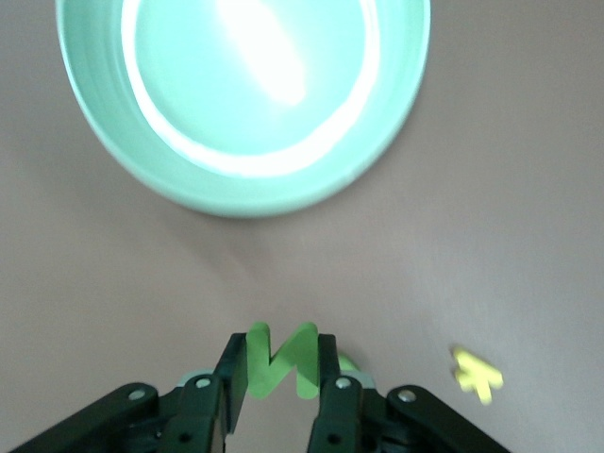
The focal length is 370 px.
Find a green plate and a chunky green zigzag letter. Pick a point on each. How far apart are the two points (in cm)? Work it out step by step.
Green plate: at (114, 142), depth ≈ 20.5 cm
Chunky green zigzag letter: at (280, 362), depth ≈ 16.1 cm
Gap in the image plane ≈ 14.5 cm
Depth gap = 20.5 − 16.1 = 4.4 cm
Straight-line distance = √(gap in the image plane² + depth gap²) = √(14.5² + 4.4²) = 15.2 cm
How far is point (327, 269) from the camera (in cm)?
23.9
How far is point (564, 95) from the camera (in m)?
0.222
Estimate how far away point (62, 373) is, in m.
0.253
